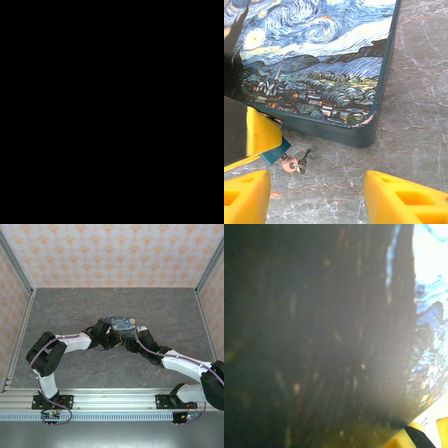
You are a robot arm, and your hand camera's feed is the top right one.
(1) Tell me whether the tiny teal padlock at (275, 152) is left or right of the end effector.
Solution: Left.
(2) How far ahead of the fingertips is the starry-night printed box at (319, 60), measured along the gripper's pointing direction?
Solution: Roughly 6.4 cm.
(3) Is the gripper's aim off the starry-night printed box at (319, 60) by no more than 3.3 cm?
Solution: No.
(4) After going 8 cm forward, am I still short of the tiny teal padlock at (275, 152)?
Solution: No.
